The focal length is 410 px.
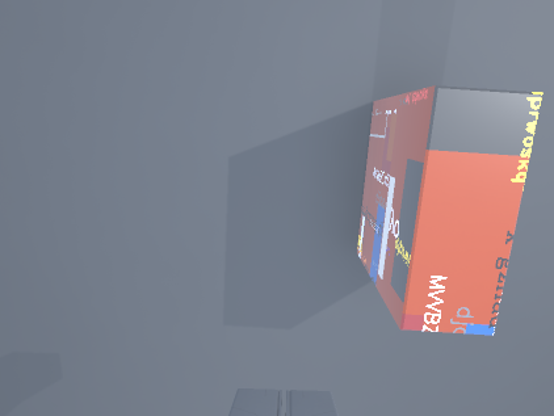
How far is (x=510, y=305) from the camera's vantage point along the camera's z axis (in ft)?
0.79

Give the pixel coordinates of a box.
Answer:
(445, 202)

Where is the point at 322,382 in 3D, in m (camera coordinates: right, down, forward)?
(0.028, 0.109, 0.252)

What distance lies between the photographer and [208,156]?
22.6 centimetres

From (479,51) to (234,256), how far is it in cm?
17.0

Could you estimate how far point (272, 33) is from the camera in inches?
8.38

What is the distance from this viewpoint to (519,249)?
233mm

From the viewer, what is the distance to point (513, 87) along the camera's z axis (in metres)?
0.22

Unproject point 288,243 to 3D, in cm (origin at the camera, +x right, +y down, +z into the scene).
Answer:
(0.6, 2.0, 23.5)

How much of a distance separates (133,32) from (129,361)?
0.19 m

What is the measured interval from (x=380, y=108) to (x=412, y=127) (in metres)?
0.06

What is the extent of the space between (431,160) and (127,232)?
17.2cm

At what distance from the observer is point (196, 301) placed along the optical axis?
0.24 metres

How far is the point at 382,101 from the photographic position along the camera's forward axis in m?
0.20

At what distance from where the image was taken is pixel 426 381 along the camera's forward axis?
0.822 ft

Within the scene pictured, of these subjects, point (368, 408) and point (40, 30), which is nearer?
point (40, 30)
